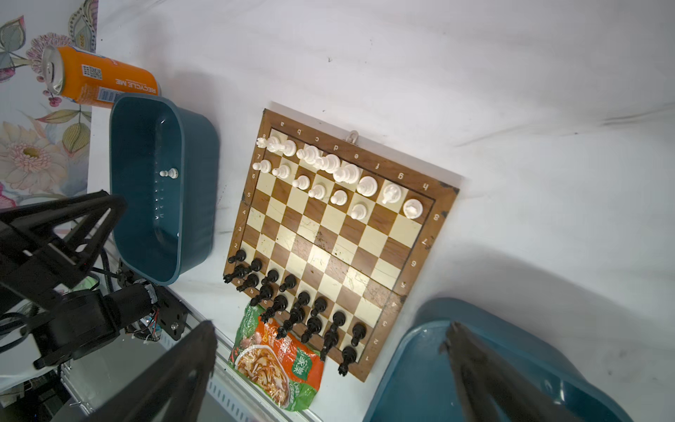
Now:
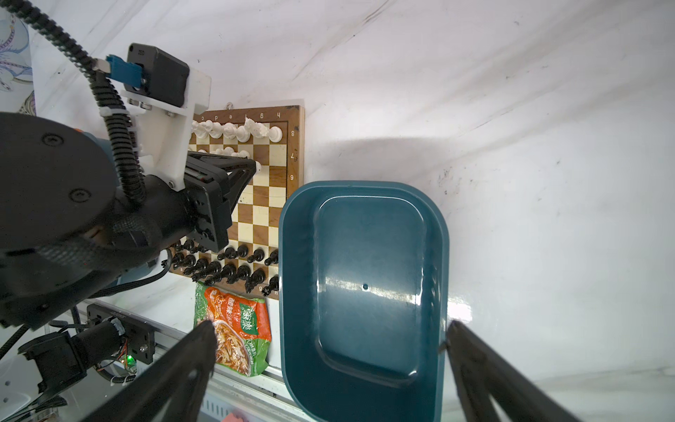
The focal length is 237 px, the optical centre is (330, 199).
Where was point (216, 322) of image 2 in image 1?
[261, 346]
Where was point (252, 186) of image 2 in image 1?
[356, 246]
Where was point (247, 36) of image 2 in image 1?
[412, 60]
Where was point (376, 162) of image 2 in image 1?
[530, 295]
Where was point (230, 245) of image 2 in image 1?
[305, 289]
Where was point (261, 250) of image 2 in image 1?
[343, 314]
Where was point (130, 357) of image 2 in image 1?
[158, 326]
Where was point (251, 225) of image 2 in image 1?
[340, 284]
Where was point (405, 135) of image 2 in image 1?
[588, 286]
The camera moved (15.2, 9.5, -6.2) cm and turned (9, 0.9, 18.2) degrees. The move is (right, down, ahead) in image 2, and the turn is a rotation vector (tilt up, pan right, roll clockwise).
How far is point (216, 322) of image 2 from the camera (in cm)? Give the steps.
Same point in image 1: (261, 346)
Lens distortion: small, but non-square pixels can throw off triangulation
Depth ≈ 37.5 cm
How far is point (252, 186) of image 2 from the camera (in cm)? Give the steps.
Same point in image 1: (356, 246)
Lens distortion: small
With the camera's turn undone = (356, 246) rotated by (-9, -0.9, -18.2) degrees = (373, 275)
Parallax in x = 373 − 252 = 121 px
Pixels from centre = 373 − 330 = 43 px
Depth = (focal length × move right − pixels from centre × move ahead) ÷ parallax = (237 × 15.2 − 43 × (-6.2)) ÷ 121 = (3602.4 − (-266.6)) ÷ 121 = 3869 ÷ 121 = 32.0 cm
